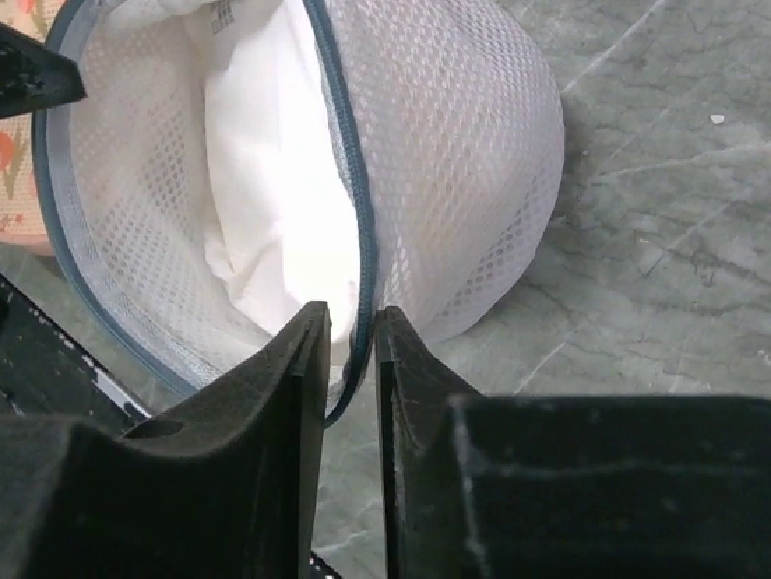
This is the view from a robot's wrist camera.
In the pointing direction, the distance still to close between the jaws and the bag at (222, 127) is 8.7cm.
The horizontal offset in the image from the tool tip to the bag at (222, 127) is 4.9cm left.
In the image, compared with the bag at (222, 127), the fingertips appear lower.
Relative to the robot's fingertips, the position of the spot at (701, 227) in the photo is higher.
